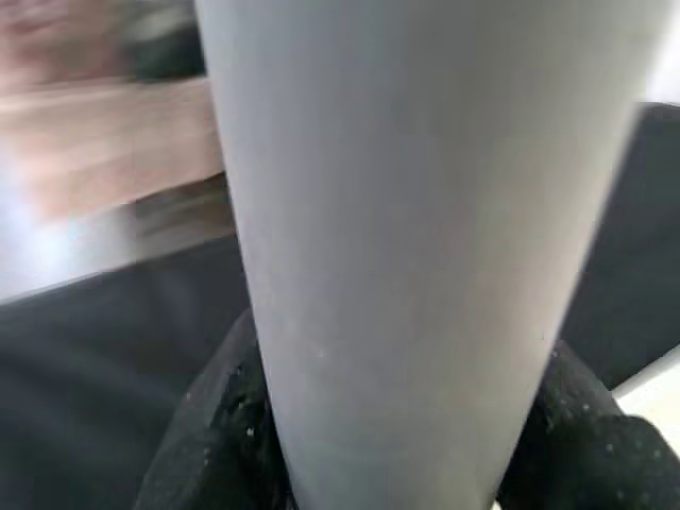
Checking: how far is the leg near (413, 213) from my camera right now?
4.3 cm.
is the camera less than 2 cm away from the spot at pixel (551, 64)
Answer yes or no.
No.
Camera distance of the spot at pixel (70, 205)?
83.7 cm.
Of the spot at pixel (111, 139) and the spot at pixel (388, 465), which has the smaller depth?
The spot at pixel (388, 465).
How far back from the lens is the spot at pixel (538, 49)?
3.7 cm.
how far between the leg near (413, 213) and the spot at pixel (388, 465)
3.3 cm.
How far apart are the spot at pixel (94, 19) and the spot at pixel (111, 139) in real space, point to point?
21.3 cm.
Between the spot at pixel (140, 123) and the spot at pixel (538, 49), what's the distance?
94.3 cm.
